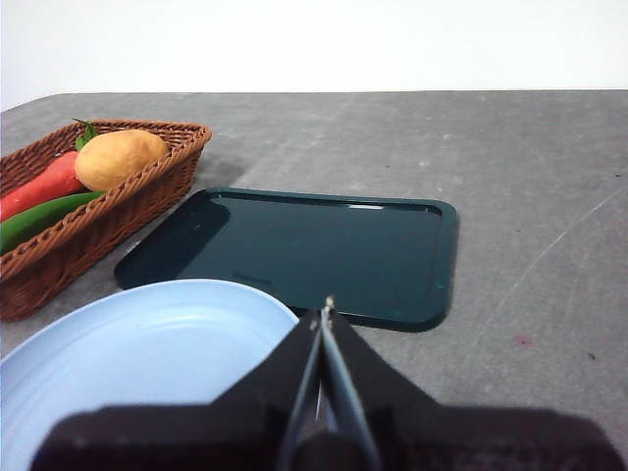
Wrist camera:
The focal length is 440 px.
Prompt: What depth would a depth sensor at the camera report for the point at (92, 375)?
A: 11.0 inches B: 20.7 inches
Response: A: 11.0 inches

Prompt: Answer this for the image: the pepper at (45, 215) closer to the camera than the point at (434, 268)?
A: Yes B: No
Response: B: No

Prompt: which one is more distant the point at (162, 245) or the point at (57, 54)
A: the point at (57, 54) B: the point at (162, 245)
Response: A: the point at (57, 54)

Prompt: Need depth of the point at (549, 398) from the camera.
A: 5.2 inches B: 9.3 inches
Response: B: 9.3 inches

